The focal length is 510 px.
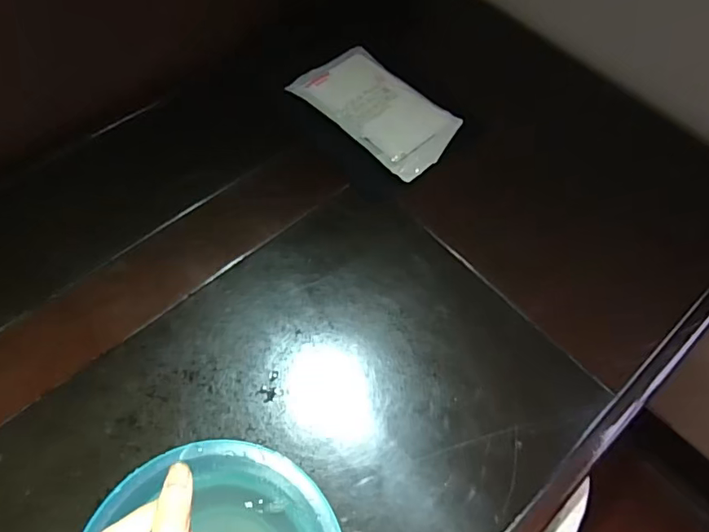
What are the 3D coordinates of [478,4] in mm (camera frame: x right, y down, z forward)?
(207, -436, 867)

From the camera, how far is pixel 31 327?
525mm

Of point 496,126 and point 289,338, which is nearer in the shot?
point 289,338

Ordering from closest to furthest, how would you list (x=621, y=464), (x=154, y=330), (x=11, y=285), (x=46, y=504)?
(x=46, y=504)
(x=154, y=330)
(x=11, y=285)
(x=621, y=464)

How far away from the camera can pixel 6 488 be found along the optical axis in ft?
1.48

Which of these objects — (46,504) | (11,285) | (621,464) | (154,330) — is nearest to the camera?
(46,504)

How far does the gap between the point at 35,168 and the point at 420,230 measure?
491 mm

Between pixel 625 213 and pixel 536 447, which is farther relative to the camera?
pixel 625 213

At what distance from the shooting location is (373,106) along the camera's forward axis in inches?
26.89

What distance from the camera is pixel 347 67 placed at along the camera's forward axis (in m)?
0.72

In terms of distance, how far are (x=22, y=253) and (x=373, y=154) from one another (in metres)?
0.46

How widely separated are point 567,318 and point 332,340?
1.686 ft

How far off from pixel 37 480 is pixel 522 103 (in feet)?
2.82

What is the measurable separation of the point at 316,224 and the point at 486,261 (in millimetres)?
483

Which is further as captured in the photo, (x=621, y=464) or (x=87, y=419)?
(x=621, y=464)

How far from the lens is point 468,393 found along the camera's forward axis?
0.53 meters

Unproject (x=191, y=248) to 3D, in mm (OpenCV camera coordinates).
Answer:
(-190, -21, 594)

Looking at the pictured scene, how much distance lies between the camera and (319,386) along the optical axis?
20.38 inches

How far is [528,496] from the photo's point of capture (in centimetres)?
47.8

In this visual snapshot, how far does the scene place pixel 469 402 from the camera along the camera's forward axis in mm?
521

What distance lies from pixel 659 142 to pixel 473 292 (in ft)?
1.30

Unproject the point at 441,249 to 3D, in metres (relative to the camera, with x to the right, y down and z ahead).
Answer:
(0.103, -0.019, 0.612)

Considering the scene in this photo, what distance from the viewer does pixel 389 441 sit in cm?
49.2
